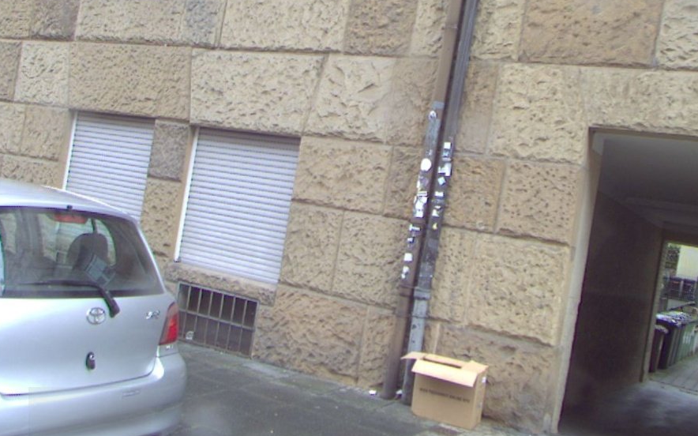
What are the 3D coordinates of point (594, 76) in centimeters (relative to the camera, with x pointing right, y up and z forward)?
(191, 107, 616)

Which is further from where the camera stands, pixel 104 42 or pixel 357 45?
pixel 104 42

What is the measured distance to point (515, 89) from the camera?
6437 mm

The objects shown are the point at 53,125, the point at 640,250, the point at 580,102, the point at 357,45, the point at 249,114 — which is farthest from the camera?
the point at 640,250

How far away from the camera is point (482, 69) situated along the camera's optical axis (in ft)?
21.6

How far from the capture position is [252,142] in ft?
25.7

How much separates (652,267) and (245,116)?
8.99 meters

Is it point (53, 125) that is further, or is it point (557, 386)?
point (53, 125)

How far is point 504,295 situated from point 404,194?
123cm

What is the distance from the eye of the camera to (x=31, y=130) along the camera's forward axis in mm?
9347

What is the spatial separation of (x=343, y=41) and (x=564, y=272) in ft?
9.49

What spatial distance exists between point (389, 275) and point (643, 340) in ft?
28.9

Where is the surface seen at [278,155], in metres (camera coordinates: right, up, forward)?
(-0.70, 0.59, 7.69)

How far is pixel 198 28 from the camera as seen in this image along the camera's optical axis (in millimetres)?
8186

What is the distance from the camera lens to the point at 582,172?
619 centimetres

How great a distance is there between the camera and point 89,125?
29.8 feet

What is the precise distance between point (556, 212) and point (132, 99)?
4.87 meters

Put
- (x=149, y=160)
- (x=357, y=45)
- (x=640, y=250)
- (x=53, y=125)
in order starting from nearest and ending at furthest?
(x=357, y=45), (x=149, y=160), (x=53, y=125), (x=640, y=250)

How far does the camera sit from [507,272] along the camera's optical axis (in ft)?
20.9

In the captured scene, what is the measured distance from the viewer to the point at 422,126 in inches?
270

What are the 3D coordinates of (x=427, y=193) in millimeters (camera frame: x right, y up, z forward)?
(663, 194, 6644)

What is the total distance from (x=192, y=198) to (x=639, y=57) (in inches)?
178
